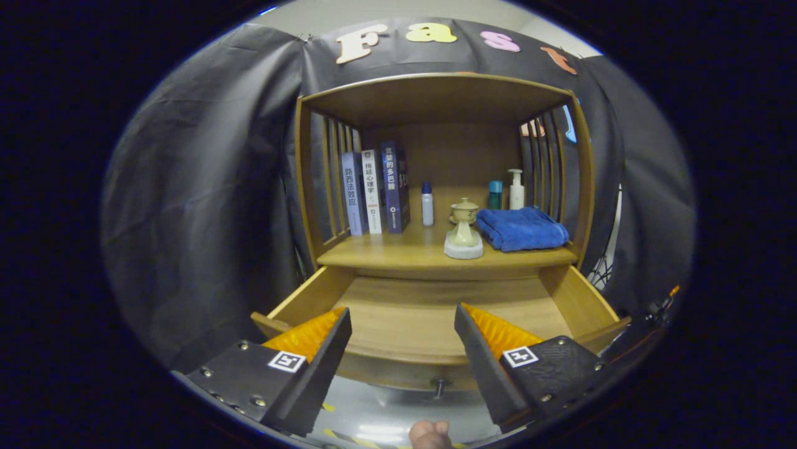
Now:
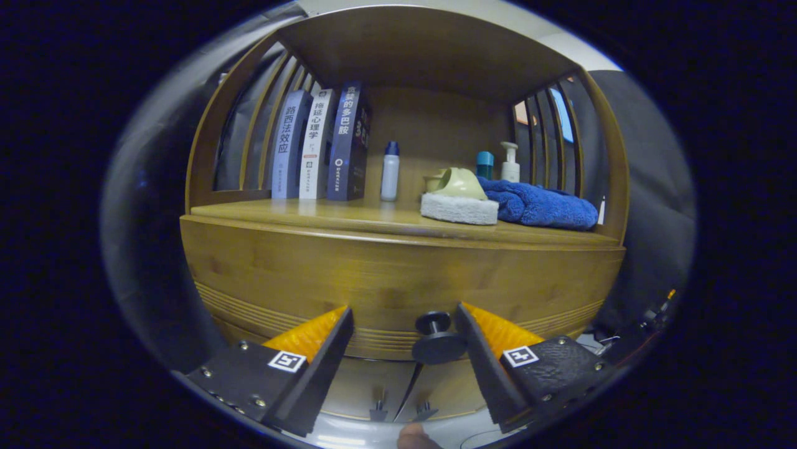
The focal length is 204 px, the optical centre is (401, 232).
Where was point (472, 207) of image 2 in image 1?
[467, 252]
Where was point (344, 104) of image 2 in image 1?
[386, 165]
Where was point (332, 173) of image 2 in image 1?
[389, 215]
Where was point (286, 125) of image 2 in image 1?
[349, 184]
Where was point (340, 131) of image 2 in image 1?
[389, 187]
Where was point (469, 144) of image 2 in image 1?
[486, 167]
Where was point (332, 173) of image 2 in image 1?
[389, 216]
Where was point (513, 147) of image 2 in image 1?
[518, 172]
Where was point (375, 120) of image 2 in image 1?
[409, 158]
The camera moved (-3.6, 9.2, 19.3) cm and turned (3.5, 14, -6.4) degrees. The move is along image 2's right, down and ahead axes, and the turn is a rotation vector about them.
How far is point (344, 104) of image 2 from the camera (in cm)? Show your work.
In image 1: (386, 165)
Lens distortion: too large to triangulate
Depth ≈ 30.3 cm
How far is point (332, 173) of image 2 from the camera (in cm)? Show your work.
In image 1: (389, 216)
Lens distortion: too large to triangulate
Depth ≈ 33.4 cm
